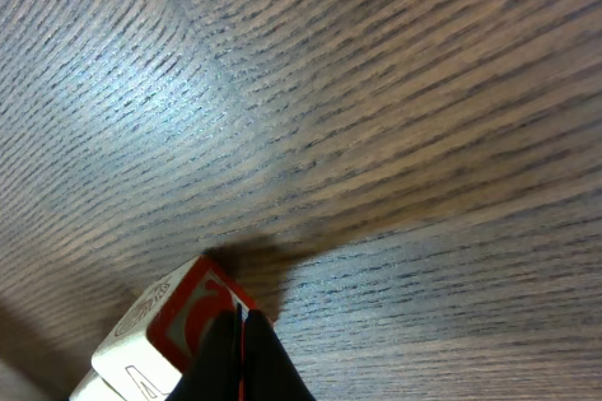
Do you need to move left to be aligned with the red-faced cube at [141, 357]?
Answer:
yep
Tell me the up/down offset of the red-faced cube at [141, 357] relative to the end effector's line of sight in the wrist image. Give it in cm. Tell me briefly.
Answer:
A correction of 0.4 cm down.
